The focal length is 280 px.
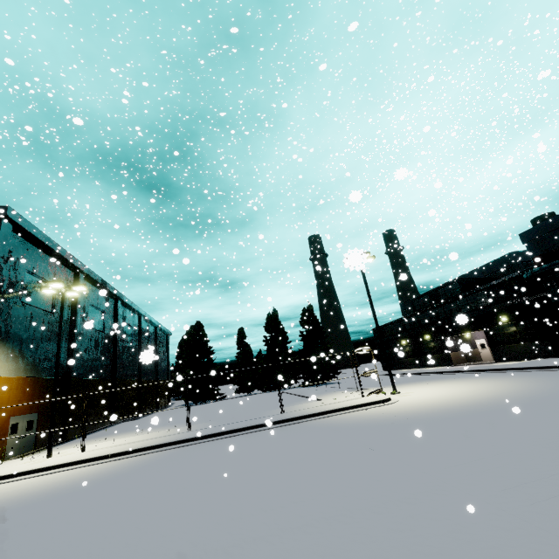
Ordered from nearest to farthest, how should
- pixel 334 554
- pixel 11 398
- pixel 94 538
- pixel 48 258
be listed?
1. pixel 334 554
2. pixel 94 538
3. pixel 11 398
4. pixel 48 258

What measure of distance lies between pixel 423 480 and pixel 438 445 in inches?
97.1

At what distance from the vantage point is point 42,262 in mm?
23172

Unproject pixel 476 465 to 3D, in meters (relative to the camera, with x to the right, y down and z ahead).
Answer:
(4.30, 4.07, 6.11)

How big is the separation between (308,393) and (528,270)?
24085mm

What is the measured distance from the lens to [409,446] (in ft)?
26.6

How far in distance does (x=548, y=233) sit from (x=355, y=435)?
25965mm

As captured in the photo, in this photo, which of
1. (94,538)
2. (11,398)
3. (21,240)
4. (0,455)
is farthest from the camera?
(21,240)

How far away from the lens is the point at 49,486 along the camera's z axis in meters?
10.5

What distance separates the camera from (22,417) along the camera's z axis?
64.0 feet

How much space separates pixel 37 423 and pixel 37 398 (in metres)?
1.76

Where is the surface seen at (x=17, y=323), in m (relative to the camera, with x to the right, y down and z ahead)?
(-18.54, 3.13, 19.81)

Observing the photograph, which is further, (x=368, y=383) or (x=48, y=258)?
(x=368, y=383)

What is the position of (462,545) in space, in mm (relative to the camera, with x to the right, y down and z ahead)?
(2458, 3572, 3754)

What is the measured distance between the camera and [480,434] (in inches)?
319

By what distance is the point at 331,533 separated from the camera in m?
4.52

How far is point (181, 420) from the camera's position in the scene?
80.7 ft

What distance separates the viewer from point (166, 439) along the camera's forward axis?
48.4ft

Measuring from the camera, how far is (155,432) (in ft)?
59.9

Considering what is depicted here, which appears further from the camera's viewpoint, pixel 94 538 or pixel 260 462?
pixel 260 462

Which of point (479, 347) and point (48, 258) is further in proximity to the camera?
point (479, 347)

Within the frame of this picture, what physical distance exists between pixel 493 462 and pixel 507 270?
67082mm

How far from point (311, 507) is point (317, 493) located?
2.07ft
